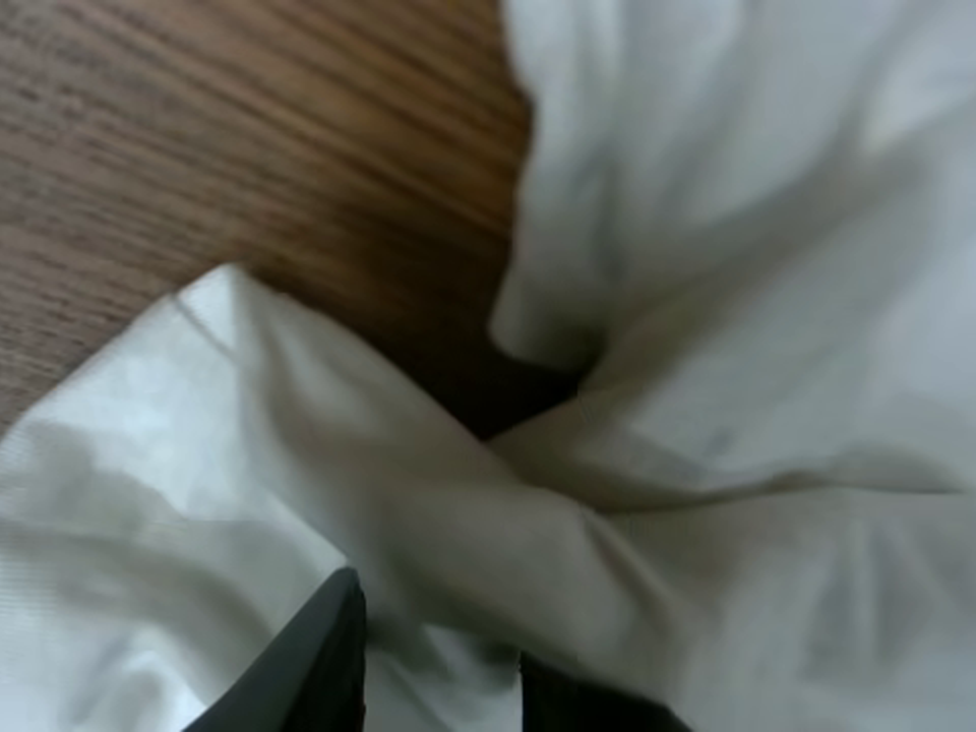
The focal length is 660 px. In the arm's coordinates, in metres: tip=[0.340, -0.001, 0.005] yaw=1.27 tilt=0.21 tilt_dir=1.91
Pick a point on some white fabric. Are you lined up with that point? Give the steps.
White fabric: pixel (779, 535)
Where the gripper would land: (441, 600)
Offset right in the picture ≈ 0.061 m
Offset up in the picture ≈ -0.002 m
Picture right, in the arm's axes = (cos(yaw), sin(yaw)) = (cos(1.27), sin(1.27)) = (0.296, 0.955)
Picture up, in the arm's axes = (-sin(yaw), cos(yaw)) = (-0.955, 0.296)
Move = offset right * picture right + offset up * picture up = 0.061 * (0.296, 0.955) + (-0.002) * (-0.955, 0.296) = (0.020, 0.058) m
Goal = tip + move = (0.340, -0.001) + (0.020, 0.058) = (0.360, 0.057) m
Length of the move = sqrt(0.020^2 + 0.058^2) = 0.061 m
Lined up (within 0.02 m)? 0.061 >= 0.02, so no
